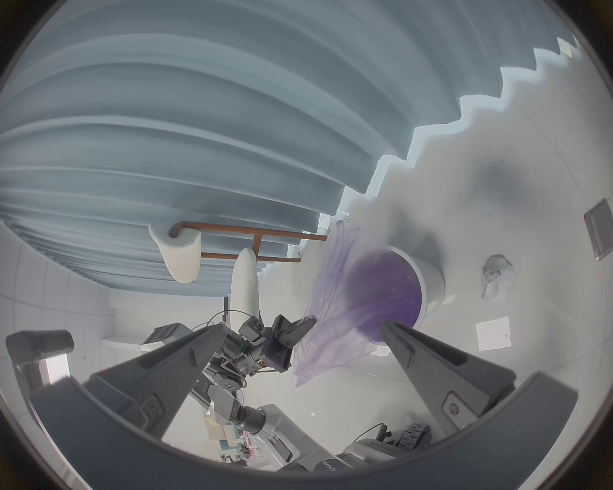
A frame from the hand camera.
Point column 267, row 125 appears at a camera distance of 40.6 centimetres.
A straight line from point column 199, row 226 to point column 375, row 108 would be 68.8 centimetres long.
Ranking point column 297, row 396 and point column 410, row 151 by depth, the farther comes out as point column 297, row 396.
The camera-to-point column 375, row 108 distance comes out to 38.1 centimetres.
